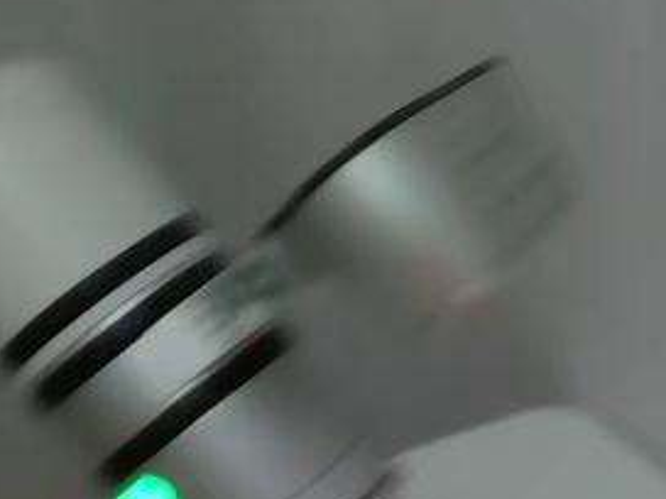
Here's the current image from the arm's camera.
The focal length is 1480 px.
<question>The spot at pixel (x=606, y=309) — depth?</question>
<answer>88.5cm</answer>
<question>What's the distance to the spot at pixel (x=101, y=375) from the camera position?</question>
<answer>41.2cm</answer>
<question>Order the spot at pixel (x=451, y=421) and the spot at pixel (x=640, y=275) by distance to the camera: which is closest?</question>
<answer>The spot at pixel (x=640, y=275)</answer>
